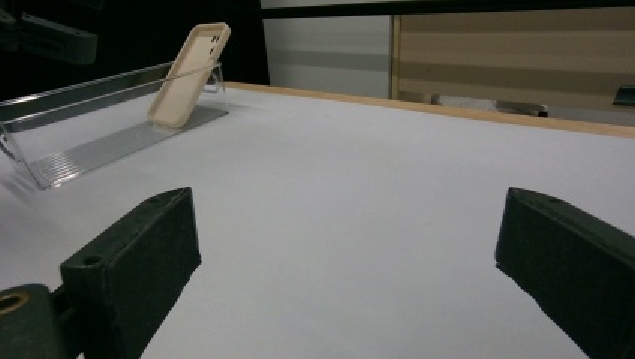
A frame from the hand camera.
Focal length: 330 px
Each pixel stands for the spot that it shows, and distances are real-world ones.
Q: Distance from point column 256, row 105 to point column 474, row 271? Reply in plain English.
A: Straight-line distance, point column 474, row 271 to point column 256, row 105: 41.4 cm.
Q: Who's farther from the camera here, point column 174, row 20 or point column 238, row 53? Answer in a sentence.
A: Seen from the camera, of point column 174, row 20 and point column 238, row 53 the further one is point column 238, row 53.
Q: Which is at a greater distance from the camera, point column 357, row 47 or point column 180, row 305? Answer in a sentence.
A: Of point column 357, row 47 and point column 180, row 305, the camera is farther from point column 357, row 47.
